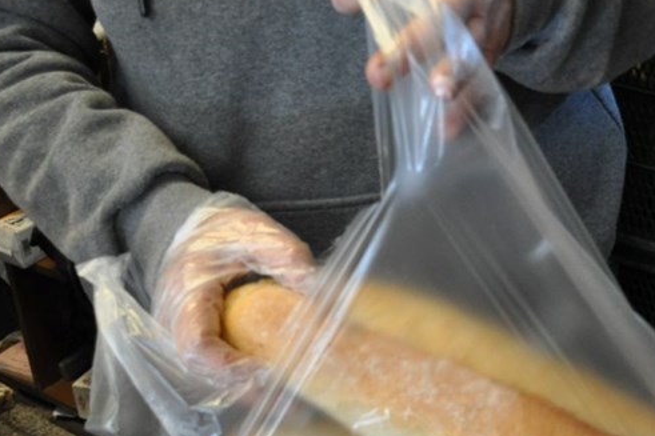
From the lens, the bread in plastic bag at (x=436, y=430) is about 90.4 cm away.
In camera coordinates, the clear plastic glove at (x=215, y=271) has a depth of 100.2 cm.
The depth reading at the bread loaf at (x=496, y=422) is 90.2 cm.
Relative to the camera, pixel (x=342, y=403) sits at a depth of 92.0 cm.
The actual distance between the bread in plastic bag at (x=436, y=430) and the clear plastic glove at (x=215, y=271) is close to 18.2 cm.
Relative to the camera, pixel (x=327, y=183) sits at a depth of 117.2 cm.
